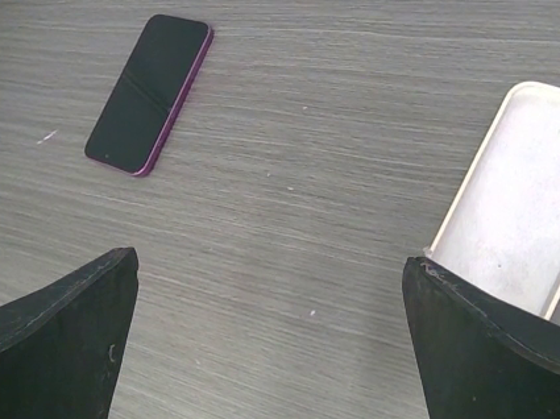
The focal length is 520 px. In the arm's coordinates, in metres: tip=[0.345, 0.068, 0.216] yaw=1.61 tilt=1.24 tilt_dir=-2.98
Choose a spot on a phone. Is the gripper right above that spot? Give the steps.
Phone: at (141, 110)
Going straight down, the gripper lands at: (385, 334)
Gap right in the image ≈ -0.189 m
Gap up in the image ≈ 0.190 m
Image right, in the arm's axes = (cos(yaw), sin(yaw)) = (cos(1.61), sin(1.61)) = (-0.039, 0.999)
Image up, in the arm's axes = (-sin(yaw), cos(yaw)) = (-0.999, -0.039)
Move = gap right × image right + gap up × image up = -0.189 × (-0.039, 0.999) + 0.190 × (-0.999, -0.039) = (-0.182, -0.196) m
New position = tip + move = (0.345, 0.068) + (-0.182, -0.196) = (0.163, -0.128) m
Distance to move = √((-0.182)² + (-0.196)²) = 0.267 m
Lined up (within 0.02 m)? 0.267 ≥ 0.02, so no
